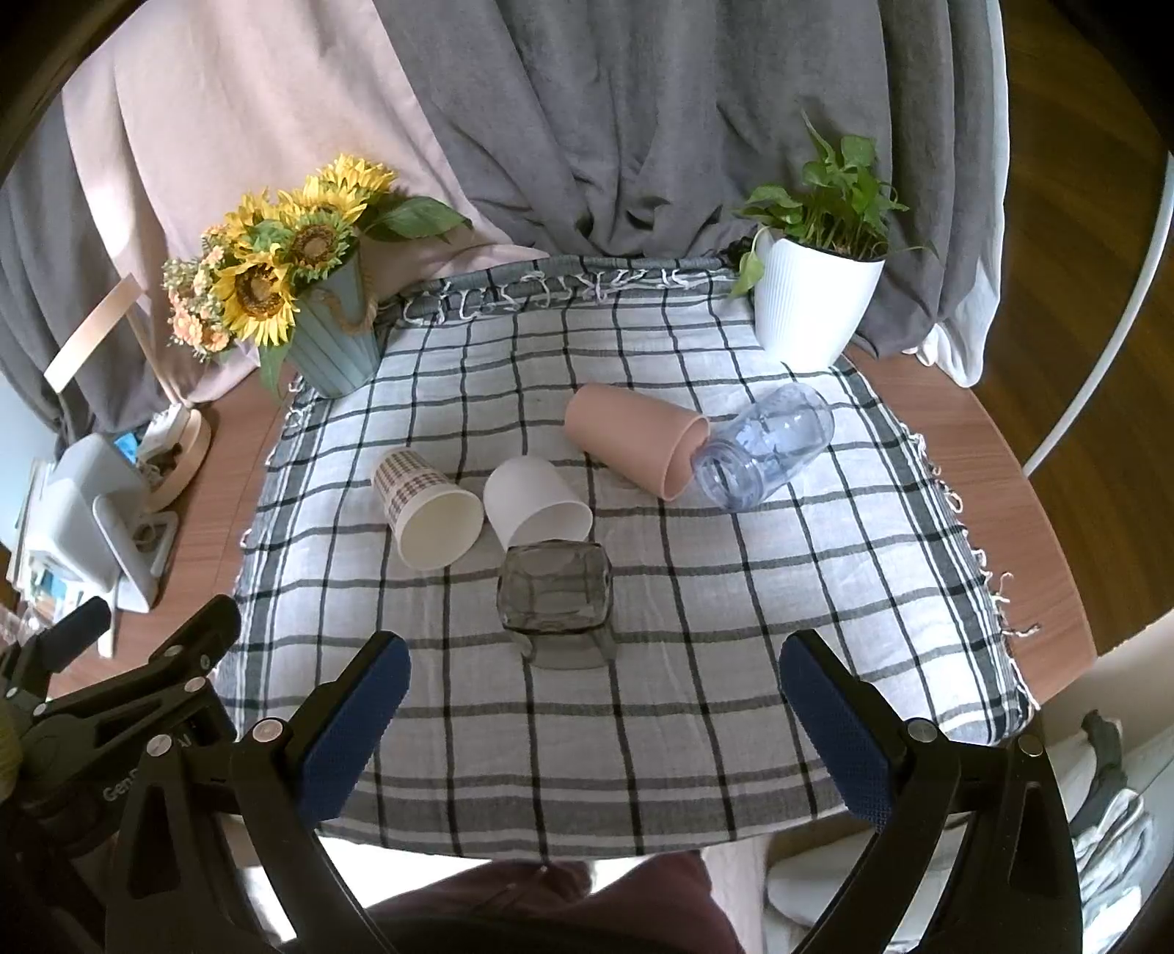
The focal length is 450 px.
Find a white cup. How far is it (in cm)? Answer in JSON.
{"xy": [535, 500], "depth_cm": 30.4}
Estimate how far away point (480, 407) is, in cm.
45.5
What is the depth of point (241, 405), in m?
0.530
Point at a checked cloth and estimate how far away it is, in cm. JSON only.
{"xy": [660, 696], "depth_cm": 28.5}
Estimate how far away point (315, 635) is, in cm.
32.1
